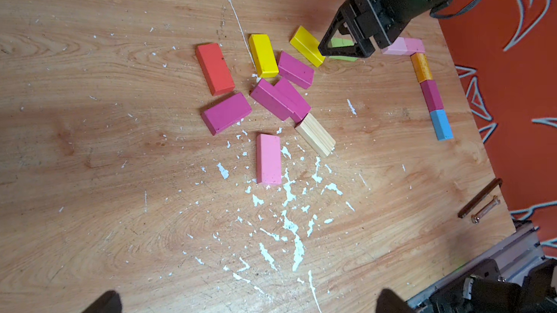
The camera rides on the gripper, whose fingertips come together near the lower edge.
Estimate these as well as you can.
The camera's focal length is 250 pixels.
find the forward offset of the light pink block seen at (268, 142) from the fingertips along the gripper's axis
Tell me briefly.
24 cm.
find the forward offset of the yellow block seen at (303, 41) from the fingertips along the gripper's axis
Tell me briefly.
37 cm.
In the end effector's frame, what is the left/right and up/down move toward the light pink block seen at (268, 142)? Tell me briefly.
The gripper should go 3 cm right and 4 cm down.
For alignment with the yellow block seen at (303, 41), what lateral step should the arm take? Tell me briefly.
Roughly 9 cm right.
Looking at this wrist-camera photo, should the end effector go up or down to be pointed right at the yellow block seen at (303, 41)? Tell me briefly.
Shift up.
